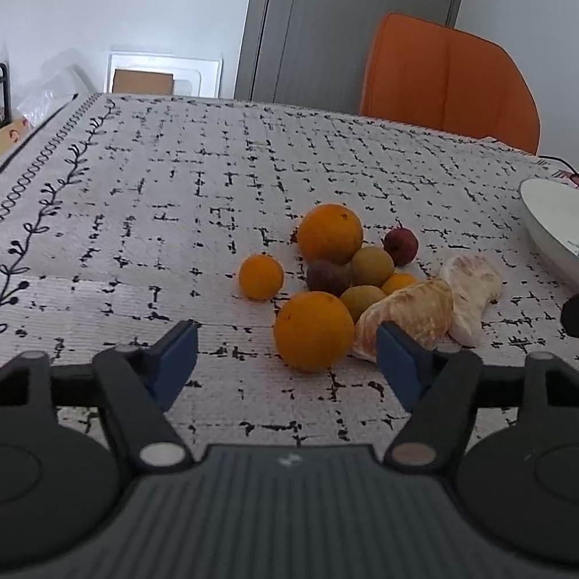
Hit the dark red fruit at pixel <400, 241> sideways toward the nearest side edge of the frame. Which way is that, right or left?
right
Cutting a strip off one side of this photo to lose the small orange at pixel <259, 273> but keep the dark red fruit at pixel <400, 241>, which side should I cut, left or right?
left
